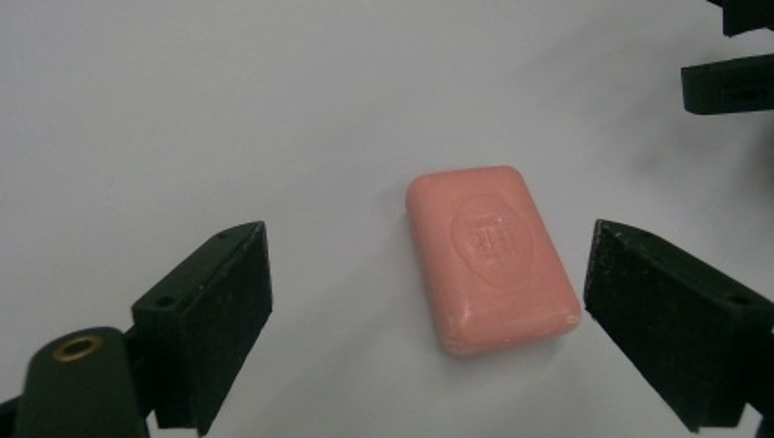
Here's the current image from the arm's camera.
Along its longest axis, the pink soap bar measures 7.3 cm.
The width across the pink soap bar works out to 5.0 cm.
The distance between the lens and the pink soap bar is 14.2 cm.
